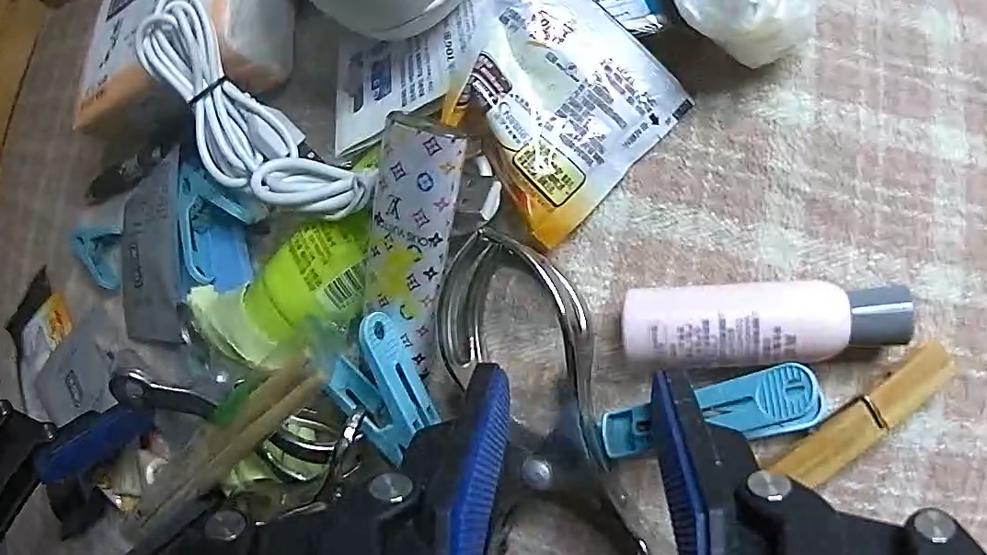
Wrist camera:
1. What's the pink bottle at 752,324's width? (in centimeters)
1.9 centimeters
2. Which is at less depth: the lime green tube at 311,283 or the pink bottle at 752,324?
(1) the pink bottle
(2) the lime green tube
1
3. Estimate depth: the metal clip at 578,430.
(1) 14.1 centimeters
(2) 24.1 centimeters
1
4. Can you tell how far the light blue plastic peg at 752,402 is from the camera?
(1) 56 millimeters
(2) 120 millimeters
2
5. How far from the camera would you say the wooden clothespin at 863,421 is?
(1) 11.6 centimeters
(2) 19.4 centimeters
1
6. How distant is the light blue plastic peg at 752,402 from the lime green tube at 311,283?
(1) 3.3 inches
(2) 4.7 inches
2
